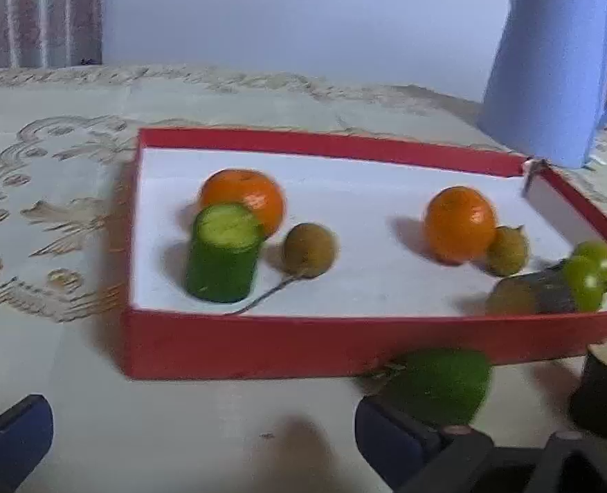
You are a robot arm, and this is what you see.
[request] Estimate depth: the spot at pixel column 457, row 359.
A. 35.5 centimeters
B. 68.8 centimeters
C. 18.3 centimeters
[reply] C
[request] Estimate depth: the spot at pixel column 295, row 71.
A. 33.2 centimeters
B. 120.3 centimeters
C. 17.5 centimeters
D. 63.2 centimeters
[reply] B
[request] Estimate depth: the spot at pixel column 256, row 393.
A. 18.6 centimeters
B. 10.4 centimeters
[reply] A
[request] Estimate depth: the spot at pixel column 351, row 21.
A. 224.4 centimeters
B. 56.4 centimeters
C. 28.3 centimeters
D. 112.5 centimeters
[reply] D
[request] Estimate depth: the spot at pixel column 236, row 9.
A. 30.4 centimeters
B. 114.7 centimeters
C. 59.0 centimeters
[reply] B
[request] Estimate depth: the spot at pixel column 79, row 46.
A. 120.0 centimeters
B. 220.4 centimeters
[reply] A
